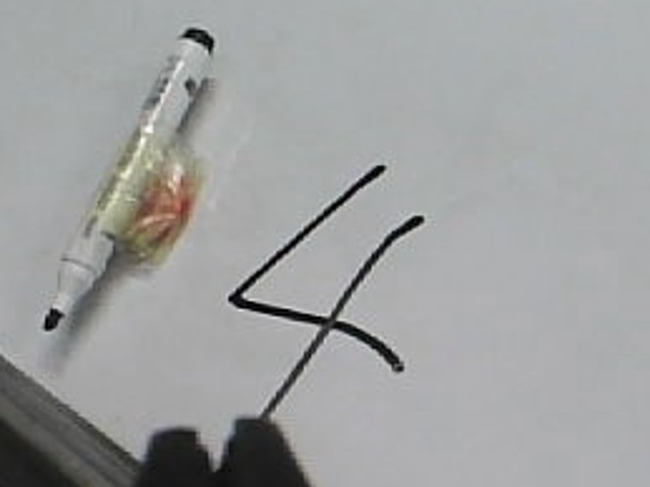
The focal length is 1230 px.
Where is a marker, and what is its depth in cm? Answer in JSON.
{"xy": [179, 84], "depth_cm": 45.7}
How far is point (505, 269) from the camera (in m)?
0.381
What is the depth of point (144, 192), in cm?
44.4
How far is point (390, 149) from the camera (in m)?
0.427
